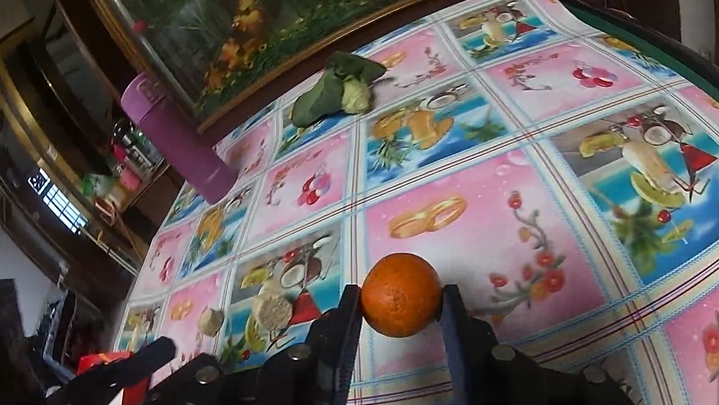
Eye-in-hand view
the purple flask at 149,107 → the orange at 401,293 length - 0.404 m.
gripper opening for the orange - 0.030 m.
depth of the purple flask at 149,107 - 0.283 m.
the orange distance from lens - 0.107 m.
